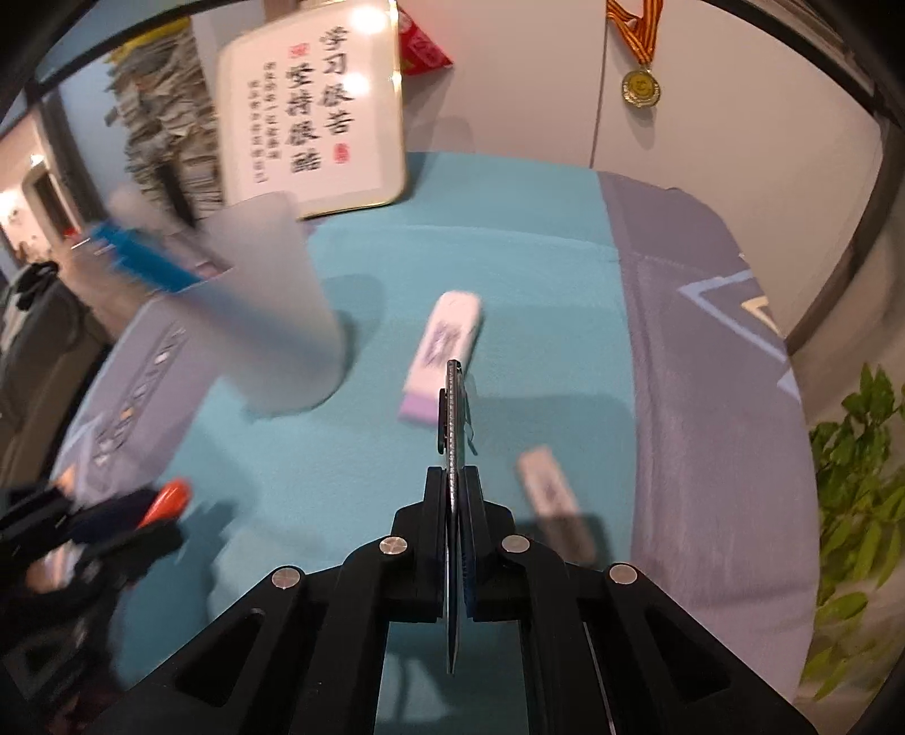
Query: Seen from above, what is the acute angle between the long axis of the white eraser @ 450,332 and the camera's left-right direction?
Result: About 73 degrees
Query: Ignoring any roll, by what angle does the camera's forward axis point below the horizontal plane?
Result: About 54 degrees
